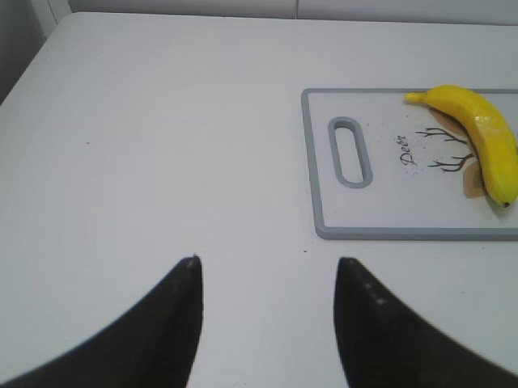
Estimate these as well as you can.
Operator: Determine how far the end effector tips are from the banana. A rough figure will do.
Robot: About 401 mm.
